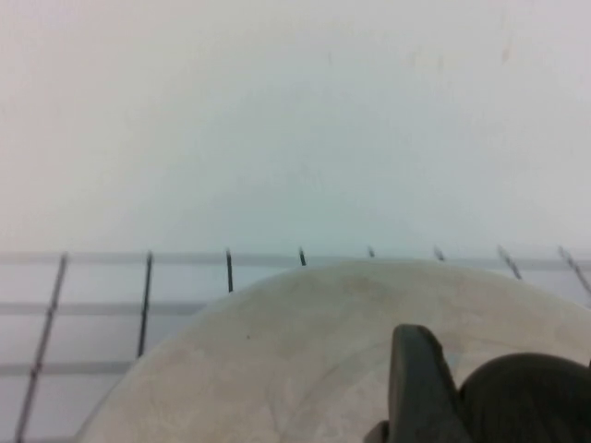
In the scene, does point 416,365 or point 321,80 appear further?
point 321,80

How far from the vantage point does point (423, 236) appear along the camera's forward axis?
1.176 feet

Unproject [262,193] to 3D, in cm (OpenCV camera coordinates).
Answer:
(-1.7, -2.4, 32.2)

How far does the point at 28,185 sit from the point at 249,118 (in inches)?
4.79

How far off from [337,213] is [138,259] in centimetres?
12.3

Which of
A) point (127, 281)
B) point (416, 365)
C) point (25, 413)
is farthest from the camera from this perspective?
point (127, 281)

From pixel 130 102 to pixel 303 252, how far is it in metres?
0.138

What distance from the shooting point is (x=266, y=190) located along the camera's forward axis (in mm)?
321

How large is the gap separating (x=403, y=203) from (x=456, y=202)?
0.112 feet

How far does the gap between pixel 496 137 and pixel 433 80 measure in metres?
0.056

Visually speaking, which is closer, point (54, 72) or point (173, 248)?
point (54, 72)

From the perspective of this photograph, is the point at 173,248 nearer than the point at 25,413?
No

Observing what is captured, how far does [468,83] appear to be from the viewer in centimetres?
29.6

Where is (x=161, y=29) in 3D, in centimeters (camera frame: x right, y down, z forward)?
(-6.0, -9.3, 25.8)

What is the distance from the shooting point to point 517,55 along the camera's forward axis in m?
0.290

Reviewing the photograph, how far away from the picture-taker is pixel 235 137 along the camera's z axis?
0.976 ft

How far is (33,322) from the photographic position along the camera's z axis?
0.289 m

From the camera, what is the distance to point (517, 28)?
0.278 metres

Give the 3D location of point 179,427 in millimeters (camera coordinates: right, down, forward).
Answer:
(-23, 40, 116)

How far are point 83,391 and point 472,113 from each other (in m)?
0.244

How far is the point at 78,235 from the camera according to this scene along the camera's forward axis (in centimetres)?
32.1

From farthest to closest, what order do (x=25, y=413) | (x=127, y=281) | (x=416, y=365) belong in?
(x=127, y=281) > (x=25, y=413) > (x=416, y=365)

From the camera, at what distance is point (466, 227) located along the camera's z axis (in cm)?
35.8
